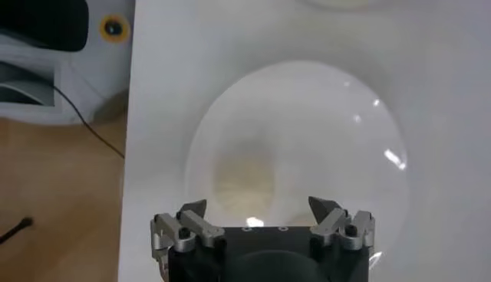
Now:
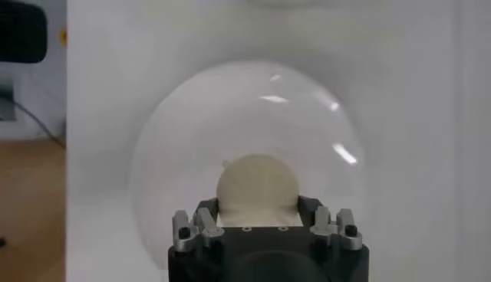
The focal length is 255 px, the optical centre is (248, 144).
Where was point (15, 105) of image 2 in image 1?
[55, 90]
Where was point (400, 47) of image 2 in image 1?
[449, 54]
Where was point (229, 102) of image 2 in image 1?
[281, 99]
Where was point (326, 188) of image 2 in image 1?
[367, 189]
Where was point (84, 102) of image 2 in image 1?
[146, 91]
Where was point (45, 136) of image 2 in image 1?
[79, 122]
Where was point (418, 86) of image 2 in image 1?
[464, 94]
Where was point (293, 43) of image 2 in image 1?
[344, 45]
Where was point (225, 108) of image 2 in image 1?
[276, 104]
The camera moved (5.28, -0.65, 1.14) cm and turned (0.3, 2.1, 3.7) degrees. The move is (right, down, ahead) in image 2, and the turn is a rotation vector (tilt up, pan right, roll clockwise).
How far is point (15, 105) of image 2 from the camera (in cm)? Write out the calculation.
Match in image 1: (55, 90)
Lens distortion: small
With the camera's turn undone = (55, 90) rotated by (-0.3, -2.1, -3.7) degrees = (37, 103)
Parallax in x = 37 − 15 = 22 px
Pixels from centre = 37 − 248 = -211 px
Depth = (focal length × move right − pixels from centre × move ahead) / parallax = (255 × 5.28 − (-211) × 1.14) / 22 = (1346.4 − (-240.54)) / 22 = 1586.94 / 22 = 72.1 cm
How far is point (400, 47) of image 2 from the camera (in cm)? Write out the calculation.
Match in image 1: (449, 54)
Lens distortion: small
With the camera's turn undone = (449, 54) rotated by (-0.3, -2.1, -3.7) degrees = (428, 46)
Parallax in x = 428 − 400 = 28 px
Pixels from centre = 428 − 248 = 180 px
Depth = (focal length × move right − pixels from centre × move ahead) / parallax = (255 × 5.28 − 180 × 1.14) / 28 = (1346.4 − 205.2) / 28 = 1141.2 / 28 = 40.8 cm
